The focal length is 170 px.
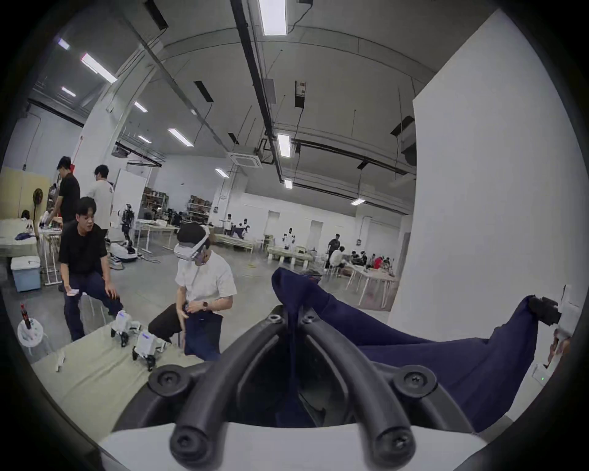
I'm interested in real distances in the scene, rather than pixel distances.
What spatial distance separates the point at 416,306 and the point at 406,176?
4011 mm

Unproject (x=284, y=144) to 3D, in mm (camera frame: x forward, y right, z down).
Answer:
(3962, -268, -2272)

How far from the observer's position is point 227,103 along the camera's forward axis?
15.475 feet

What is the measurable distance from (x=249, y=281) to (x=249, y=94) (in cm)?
559.8

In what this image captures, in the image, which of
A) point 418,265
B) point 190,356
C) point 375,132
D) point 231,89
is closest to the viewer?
point 190,356

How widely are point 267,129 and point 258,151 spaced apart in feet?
4.324

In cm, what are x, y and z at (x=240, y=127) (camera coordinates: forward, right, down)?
(627.6, -231.0, -463.0)

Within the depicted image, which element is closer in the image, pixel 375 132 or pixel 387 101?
pixel 387 101

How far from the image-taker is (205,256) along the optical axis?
3.474 feet

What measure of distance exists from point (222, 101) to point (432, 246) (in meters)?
7.012

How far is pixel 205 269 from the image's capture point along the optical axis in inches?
42.79

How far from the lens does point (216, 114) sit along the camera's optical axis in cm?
542.3

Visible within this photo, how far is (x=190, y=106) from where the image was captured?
3.475 meters

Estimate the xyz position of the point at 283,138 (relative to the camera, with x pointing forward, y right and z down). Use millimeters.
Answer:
(3664, -258, -2272)

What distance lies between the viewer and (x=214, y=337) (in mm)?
995

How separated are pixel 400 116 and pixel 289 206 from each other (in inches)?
243.58

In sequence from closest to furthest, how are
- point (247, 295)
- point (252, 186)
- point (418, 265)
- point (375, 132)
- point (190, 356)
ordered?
1. point (190, 356)
2. point (418, 265)
3. point (247, 295)
4. point (375, 132)
5. point (252, 186)

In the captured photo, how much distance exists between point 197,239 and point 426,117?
2.163 metres

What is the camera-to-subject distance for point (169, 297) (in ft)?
7.152

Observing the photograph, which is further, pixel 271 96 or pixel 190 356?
pixel 271 96

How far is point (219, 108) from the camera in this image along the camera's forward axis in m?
4.985

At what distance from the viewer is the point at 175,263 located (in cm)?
366.2

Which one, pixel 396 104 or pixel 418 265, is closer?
pixel 418 265
